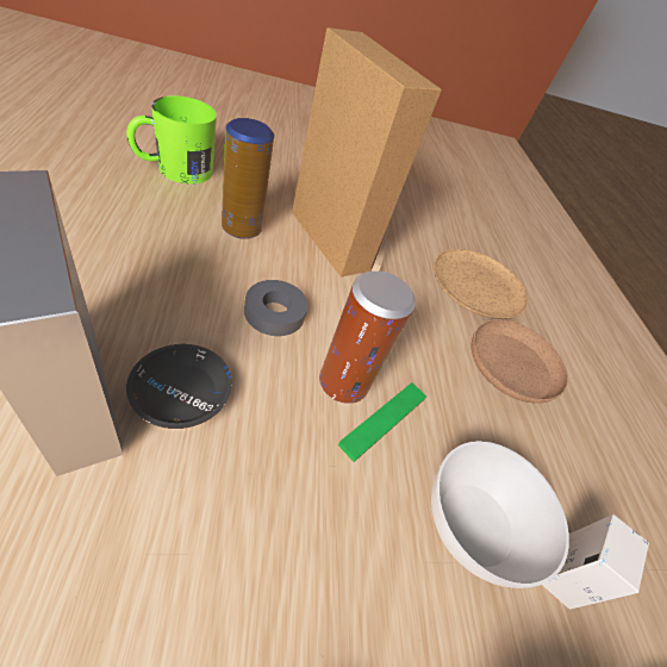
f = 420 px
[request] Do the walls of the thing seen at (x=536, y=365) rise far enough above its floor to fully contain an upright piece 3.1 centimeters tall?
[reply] No
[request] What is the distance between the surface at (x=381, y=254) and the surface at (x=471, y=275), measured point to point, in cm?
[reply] 14.2 centimeters
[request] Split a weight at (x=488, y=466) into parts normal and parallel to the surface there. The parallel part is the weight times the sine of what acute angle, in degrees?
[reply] 64°
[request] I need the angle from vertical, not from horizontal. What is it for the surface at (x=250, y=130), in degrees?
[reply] 89°
